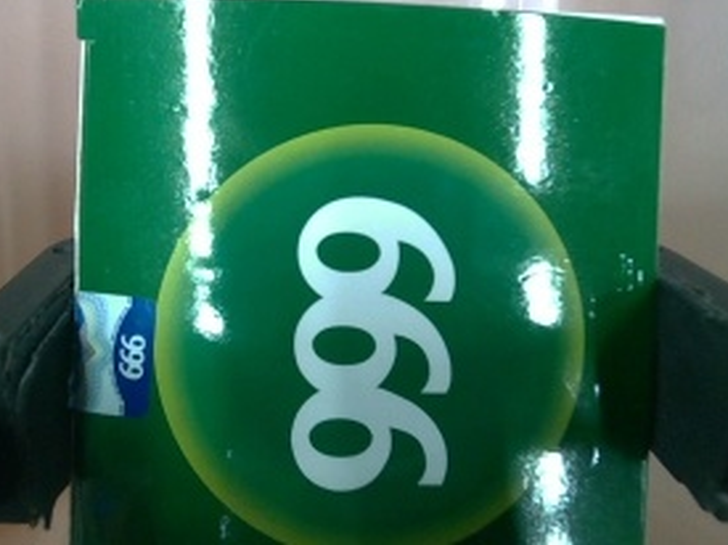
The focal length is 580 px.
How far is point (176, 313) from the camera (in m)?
0.07
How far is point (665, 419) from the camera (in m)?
0.07
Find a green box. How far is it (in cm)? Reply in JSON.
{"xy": [374, 294], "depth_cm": 7.4}
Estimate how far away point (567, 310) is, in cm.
7.5
